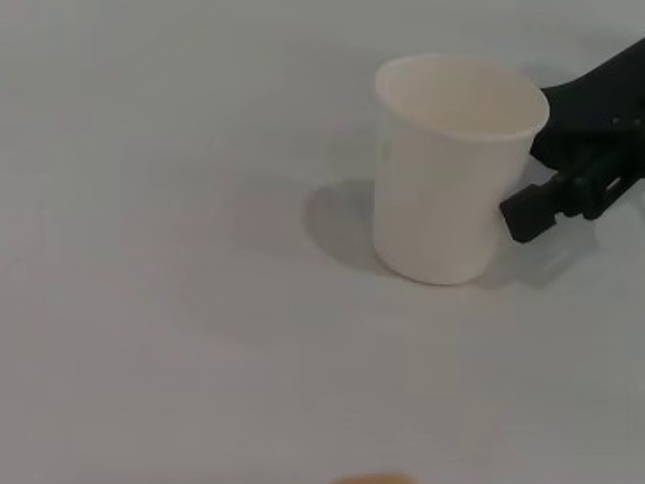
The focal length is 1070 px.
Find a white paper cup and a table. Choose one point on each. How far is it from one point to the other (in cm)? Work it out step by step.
White paper cup: at (456, 166), depth ≈ 43.7 cm
Table: at (23, 264), depth ≈ 46.8 cm
Difference in the image plane ≈ 18.6 cm
Depth difference = 46.8 − 43.7 = 3.1 cm
Straight-line distance = √(difference in the image plane² + depth difference²) = √(18.6² + 3.1²) = 18.9 cm
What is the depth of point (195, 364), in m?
0.423
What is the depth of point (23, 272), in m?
0.464
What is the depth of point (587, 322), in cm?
46.6
